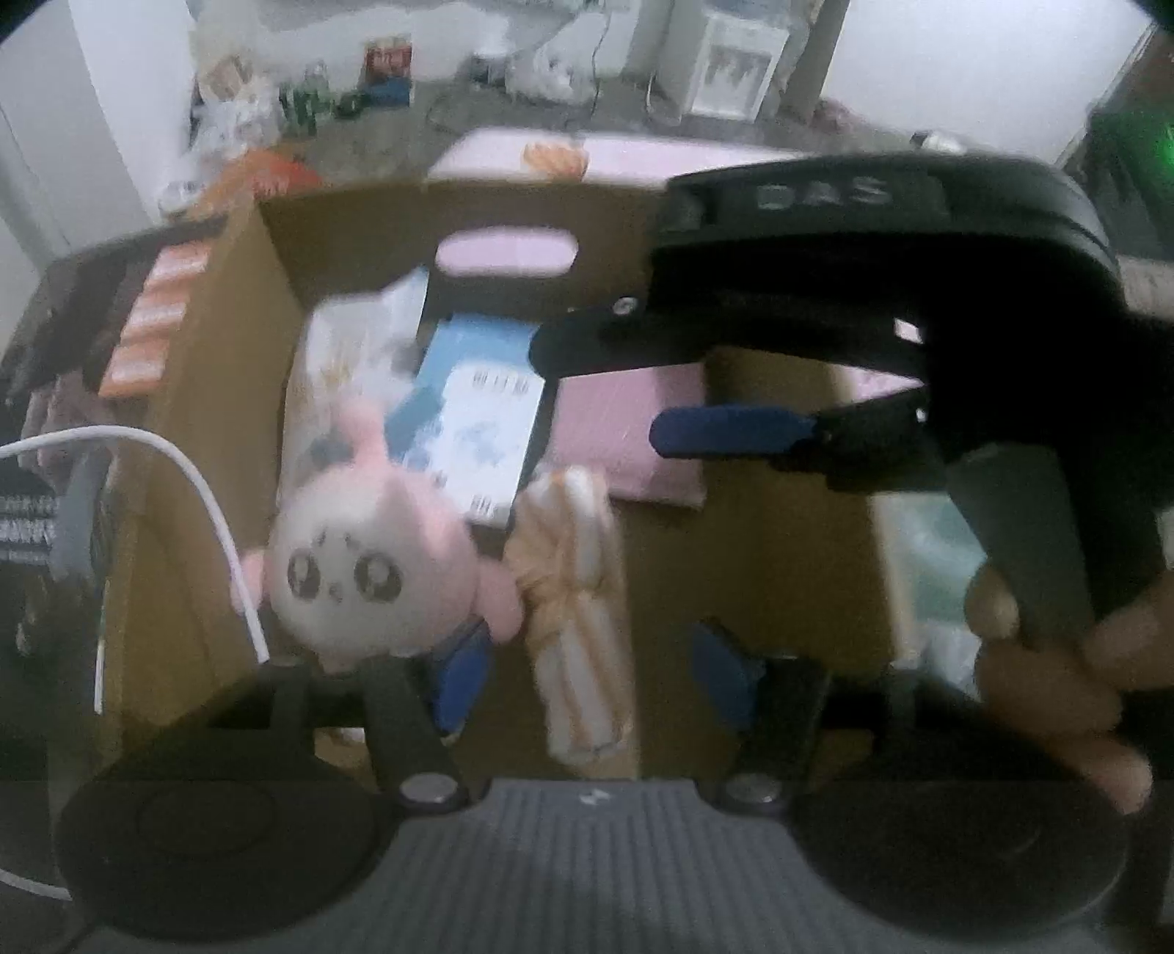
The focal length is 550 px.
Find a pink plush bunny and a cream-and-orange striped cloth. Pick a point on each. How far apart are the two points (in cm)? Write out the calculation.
Pink plush bunny: pixel (368, 564), depth ≈ 19.6 cm
Cream-and-orange striped cloth: pixel (596, 730), depth ≈ 20.0 cm
Offset across the image ≈ 10.8 cm
Depth offset = 20.0 - 19.6 = 0.4 cm
Distance = √(offset across the image² + depth offset²) = √(10.8² + 0.4²) = 10.8 cm
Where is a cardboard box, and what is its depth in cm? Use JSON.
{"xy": [780, 558], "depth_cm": 24.8}
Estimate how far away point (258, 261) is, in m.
0.225
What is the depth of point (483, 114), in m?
1.150
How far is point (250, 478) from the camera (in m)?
0.238
